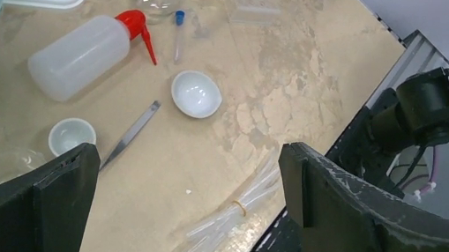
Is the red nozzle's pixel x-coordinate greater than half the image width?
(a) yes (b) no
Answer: b
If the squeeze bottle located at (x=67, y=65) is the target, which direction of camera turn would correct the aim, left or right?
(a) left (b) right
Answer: a
